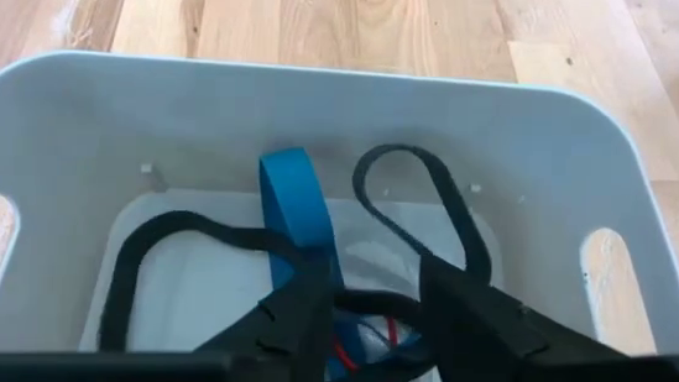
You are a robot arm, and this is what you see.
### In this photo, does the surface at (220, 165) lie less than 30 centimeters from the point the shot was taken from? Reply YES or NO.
YES

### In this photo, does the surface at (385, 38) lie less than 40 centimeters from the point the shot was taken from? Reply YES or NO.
YES

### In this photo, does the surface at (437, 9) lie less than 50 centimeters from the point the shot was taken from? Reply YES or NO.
YES

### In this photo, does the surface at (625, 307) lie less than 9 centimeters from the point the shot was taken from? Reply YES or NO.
NO

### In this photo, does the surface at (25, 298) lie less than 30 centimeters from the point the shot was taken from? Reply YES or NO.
YES

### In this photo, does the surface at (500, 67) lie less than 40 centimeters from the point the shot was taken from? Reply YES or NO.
YES

